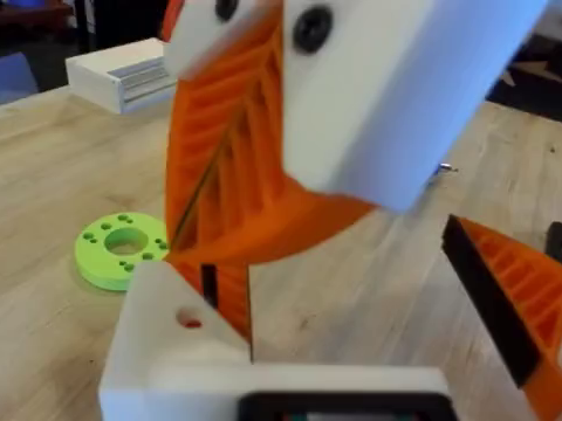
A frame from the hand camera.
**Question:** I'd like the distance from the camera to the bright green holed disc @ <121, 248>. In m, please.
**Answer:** 0.390 meters

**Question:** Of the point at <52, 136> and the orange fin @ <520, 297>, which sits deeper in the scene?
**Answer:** the point at <52, 136>

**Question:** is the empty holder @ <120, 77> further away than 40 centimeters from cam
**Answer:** yes

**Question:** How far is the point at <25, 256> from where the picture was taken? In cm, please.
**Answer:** 36.4 centimeters

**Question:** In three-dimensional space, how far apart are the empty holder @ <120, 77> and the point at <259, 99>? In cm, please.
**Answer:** 54.5 centimeters

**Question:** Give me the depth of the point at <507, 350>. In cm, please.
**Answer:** 12.5 centimeters

